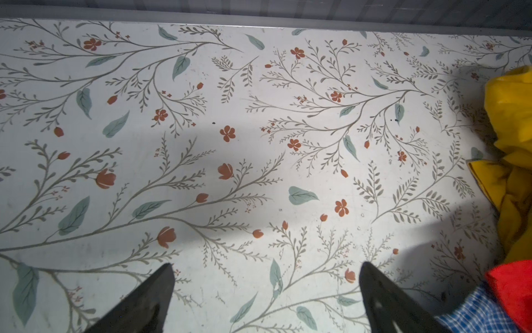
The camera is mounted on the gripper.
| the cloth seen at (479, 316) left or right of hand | Right. |
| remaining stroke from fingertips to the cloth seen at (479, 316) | 17mm. |
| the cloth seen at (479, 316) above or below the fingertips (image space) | Below. |
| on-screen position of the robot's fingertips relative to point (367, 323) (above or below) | Above. |
